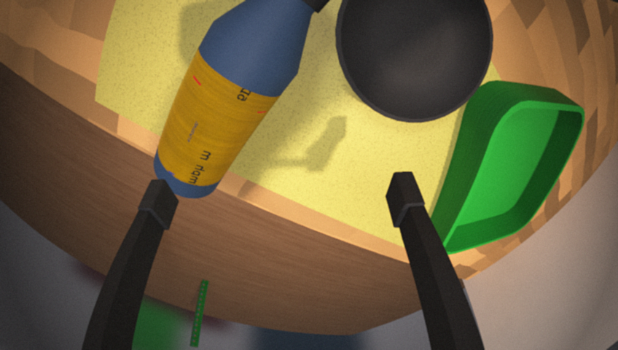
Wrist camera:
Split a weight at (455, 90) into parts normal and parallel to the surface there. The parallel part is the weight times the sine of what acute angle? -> ~51°.
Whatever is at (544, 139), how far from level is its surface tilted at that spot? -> ~1°.
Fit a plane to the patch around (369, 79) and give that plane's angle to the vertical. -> ~48°.
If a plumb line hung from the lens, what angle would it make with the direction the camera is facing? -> ~41°.
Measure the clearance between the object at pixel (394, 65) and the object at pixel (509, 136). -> ~22 mm.
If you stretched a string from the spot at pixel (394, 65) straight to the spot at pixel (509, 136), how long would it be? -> ~157 mm.
